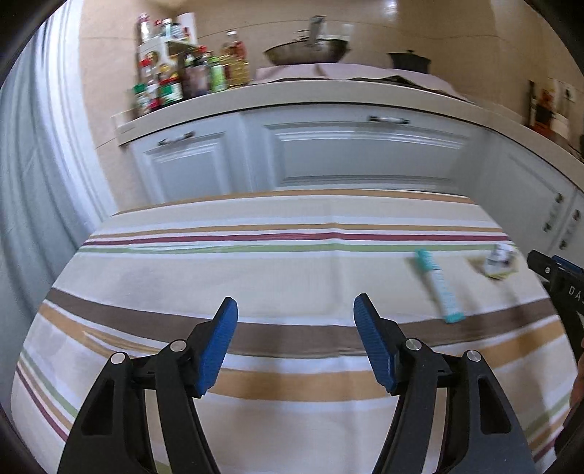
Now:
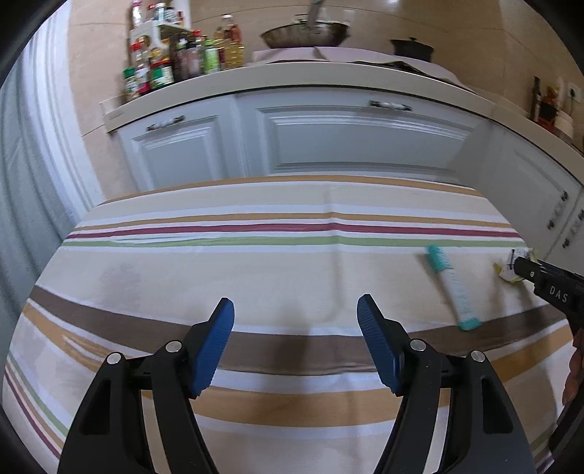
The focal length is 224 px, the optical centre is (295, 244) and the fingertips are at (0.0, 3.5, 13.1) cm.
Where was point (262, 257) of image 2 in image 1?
[267, 262]
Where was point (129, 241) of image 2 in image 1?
[146, 248]
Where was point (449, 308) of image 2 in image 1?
[435, 303]
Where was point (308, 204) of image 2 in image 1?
[311, 216]
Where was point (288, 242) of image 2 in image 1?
[292, 249]
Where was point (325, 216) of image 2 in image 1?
[326, 226]
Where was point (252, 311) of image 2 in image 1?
[256, 306]
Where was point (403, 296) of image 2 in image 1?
[392, 294]
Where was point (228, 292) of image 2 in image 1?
[236, 291]
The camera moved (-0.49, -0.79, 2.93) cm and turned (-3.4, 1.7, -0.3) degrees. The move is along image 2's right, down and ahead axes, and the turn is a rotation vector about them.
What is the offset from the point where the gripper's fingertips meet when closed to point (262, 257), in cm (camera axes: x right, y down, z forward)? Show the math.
In image 1: (267, 262)
Lens distortion: small
Without the rotation = (267, 262) rotated by (3.4, -1.7, 0.3) degrees = (260, 249)
Disparity in y = 249 − 257 = -8 px, too small to triangulate
Depth ≈ 20.5 cm
Right of the camera = (x − centre x) × depth / focal length = (262 − 295) × 20.5 / 224 = -3.0 cm
Down from the camera = (y − centre y) × depth / focal length = (257 − 244) × 20.5 / 224 = 1.2 cm
From the fingertips = (right, down, depth) − fingertips = (-3.0, 1.2, 20.5) − (0.0, 3.5, 13.1) = (-3.0, -2.3, 7.4) cm
Would the fingertips close on that exact spot? no
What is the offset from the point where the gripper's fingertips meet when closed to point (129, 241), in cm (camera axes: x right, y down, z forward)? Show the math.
In image 1: (146, 248)
Lens distortion: too large to triangulate
Depth ≈ 23.4 cm
Right of the camera ≈ -21.7 cm
Down from the camera ≈ -0.5 cm
From the fingertips = (right, down, depth) − fingertips = (-21.7, -0.5, 23.4) − (0.0, 3.5, 13.1) = (-21.7, -4.0, 10.3) cm
Would the fingertips close on that exact spot? no
